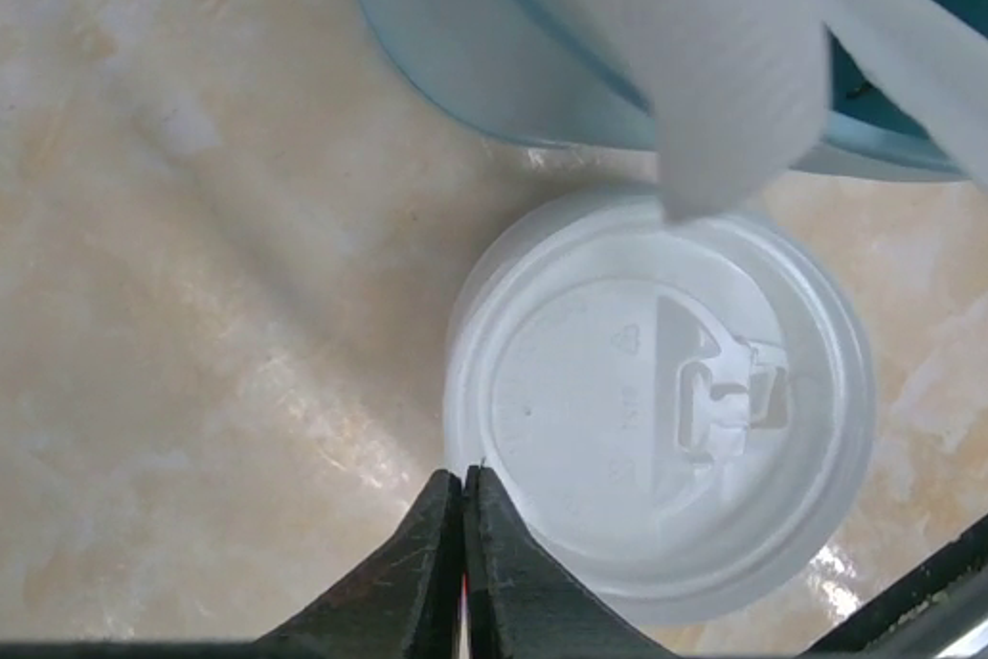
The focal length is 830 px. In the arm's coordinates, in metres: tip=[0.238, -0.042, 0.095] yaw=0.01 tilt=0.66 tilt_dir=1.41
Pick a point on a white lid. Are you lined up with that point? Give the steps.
White lid: at (663, 391)
Going straight down, the gripper lands at: (444, 417)
Offset right in the picture ≈ 0.051 m
Offset up in the picture ≈ 0.005 m
Picture right, in the arm's axes = (cos(yaw), sin(yaw)) = (cos(0.01), sin(0.01)) = (1.000, 0.010)
Picture up, in the arm's axes = (-sin(yaw), cos(yaw)) = (-0.010, 1.000)
Move = offset right · picture right + offset up · picture up = 0.051 · (1.000, 0.010) + 0.005 · (-0.010, 1.000) = (0.051, 0.006) m
Goal = tip + move = (0.238, -0.042) + (0.051, 0.006) = (0.289, -0.036) m
Length of the move = √(0.051² + 0.006²) = 0.051 m
Lined up (within 0.02 m)? 0.051 ≥ 0.02, so no
